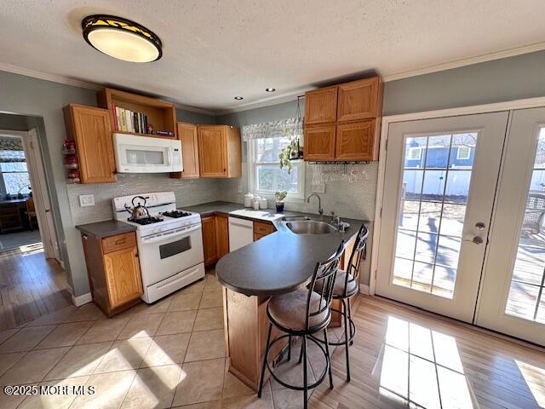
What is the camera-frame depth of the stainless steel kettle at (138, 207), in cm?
268.1
